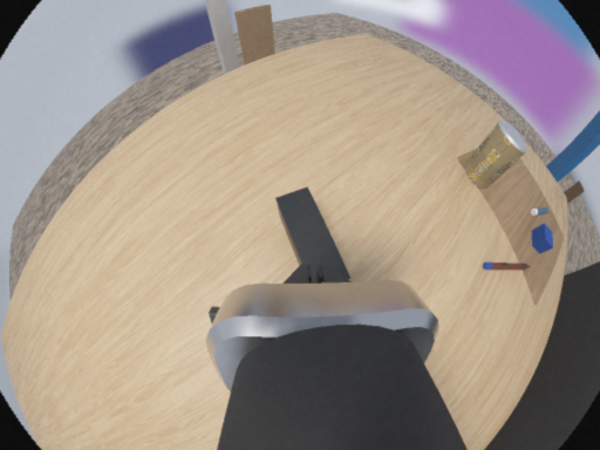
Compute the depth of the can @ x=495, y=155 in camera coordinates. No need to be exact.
22 centimeters
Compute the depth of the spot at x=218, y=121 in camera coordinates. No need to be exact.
35 centimeters
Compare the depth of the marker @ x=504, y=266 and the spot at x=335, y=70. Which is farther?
the spot at x=335, y=70
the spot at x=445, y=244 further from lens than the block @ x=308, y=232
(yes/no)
yes
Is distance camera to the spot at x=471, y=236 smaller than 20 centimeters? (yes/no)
no
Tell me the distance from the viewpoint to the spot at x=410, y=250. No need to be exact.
25 centimeters
